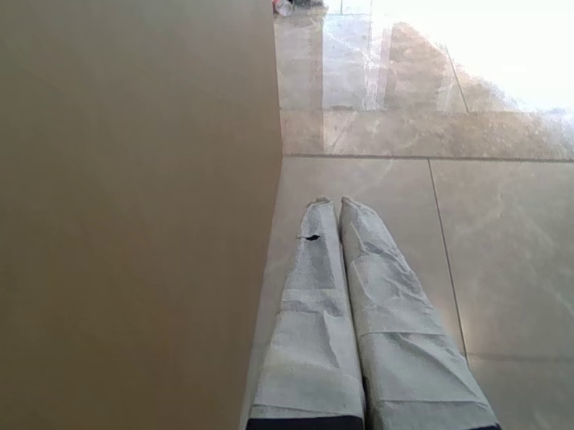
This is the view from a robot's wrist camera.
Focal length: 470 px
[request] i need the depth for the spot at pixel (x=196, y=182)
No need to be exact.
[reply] 0.50 m
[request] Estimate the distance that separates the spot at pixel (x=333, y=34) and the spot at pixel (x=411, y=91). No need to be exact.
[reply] 0.55 m
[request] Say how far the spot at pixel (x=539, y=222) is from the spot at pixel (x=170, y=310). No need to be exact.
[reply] 0.98 m
